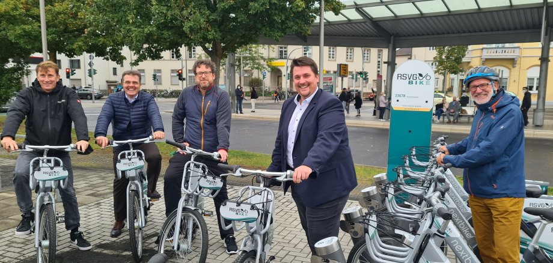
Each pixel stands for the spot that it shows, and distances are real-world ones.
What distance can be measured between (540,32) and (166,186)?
18196 mm

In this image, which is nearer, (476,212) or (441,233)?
(441,233)

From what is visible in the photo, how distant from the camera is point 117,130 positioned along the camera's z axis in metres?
4.79

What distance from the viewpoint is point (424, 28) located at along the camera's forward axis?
18750 millimetres

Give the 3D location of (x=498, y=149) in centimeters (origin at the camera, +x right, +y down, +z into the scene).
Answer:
(164, 13, 304)

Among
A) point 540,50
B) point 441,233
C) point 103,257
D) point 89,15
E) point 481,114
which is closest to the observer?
point 441,233

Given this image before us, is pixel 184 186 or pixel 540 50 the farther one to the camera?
pixel 540 50

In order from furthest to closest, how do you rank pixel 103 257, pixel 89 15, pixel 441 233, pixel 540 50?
pixel 540 50
pixel 89 15
pixel 103 257
pixel 441 233

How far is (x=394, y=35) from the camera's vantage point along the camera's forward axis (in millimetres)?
20203

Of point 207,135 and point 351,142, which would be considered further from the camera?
point 351,142

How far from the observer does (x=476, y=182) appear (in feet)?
10.6

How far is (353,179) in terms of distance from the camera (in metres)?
3.21

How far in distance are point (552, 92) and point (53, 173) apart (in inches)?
1588

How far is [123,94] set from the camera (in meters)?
4.79

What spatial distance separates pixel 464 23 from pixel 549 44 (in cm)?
361

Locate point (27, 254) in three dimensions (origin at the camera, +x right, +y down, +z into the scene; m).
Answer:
(-2.63, 1.30, 4.36)

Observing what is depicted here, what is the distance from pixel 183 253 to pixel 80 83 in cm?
6010

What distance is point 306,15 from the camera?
15227 mm

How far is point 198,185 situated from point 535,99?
39901 mm

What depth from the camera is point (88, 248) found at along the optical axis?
447 cm

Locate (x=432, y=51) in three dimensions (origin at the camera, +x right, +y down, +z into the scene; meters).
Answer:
(21.80, -11.13, 57.56)

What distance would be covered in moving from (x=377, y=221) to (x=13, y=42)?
14.4 meters

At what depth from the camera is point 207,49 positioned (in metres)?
13.8
